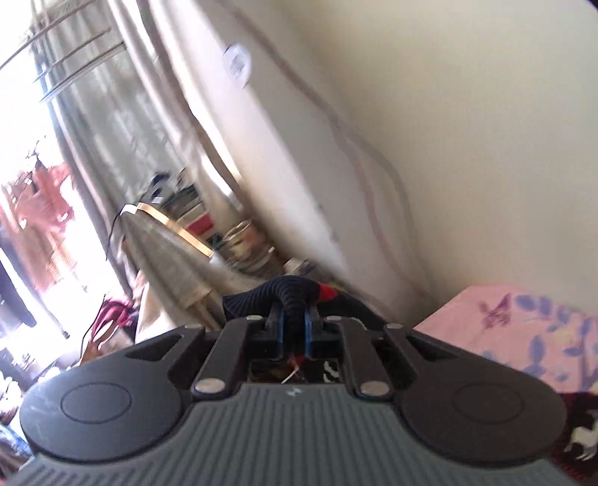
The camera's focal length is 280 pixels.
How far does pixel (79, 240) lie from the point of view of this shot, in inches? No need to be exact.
Looks like 65 inches.

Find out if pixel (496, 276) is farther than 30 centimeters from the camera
Yes.

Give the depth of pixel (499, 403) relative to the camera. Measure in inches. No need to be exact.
Roughly 2 inches from the viewpoint.

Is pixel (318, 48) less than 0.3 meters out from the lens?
No.

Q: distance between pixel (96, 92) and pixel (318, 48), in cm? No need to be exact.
My estimate is 211 centimeters.

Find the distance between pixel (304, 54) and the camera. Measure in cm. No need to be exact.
Estimated at 41 centimeters.

